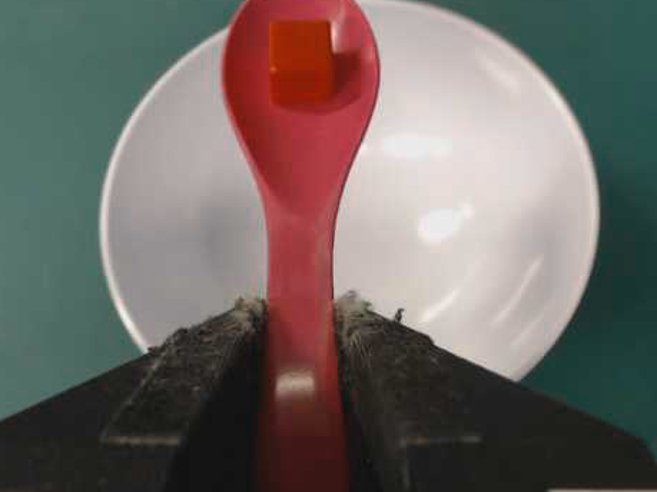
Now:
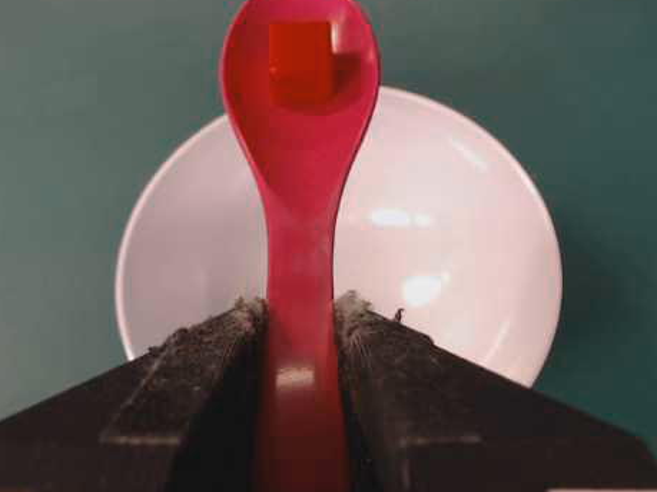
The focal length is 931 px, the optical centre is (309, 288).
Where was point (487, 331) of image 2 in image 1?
[508, 278]
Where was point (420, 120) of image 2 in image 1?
[447, 38]
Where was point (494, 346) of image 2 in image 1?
[518, 294]
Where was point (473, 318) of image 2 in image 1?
[494, 262]
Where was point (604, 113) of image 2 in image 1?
[648, 47]
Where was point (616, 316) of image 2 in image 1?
[651, 269]
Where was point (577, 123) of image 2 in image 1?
[618, 57]
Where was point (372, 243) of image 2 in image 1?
[386, 177]
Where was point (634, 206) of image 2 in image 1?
out of view
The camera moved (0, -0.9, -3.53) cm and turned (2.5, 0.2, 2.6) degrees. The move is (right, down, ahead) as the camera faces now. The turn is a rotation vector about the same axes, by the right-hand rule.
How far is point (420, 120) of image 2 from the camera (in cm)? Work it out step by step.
Match in image 1: (447, 38)
Lens distortion: small
Without the rotation = (447, 38) rotated by (-2.5, -0.2, -2.6) degrees = (432, 75)
Shift in y = 75 − 120 = -45 px
Pixels from centre = 75 − 288 = -213 px
Depth = (focal length × move down − pixels from centre × move ahead) ÷ shift = (931 × (-0.9) − (-213) × (-3.53)) ÷ (-45) = (-837.9 − 751.89) ÷ (-45) = -1589.79 ÷ (-45) = 35.3 cm
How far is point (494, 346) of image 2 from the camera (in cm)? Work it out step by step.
Match in image 1: (518, 294)
Lens distortion: small
Without the rotation = (518, 294) rotated by (-2.5, -0.2, -2.6) degrees = (516, 325)
Shift in x = 516 − 494 = 22 px
Pixels from centre = 516 − 309 = 207 px
Depth = (focal length × move right − pixels from centre × move ahead) ÷ shift = (931 × 0 − 207 × (-3.53)) ÷ 22 = (0 − (-730.71)) ÷ 22 = 730.71 ÷ 22 = 33.2 cm
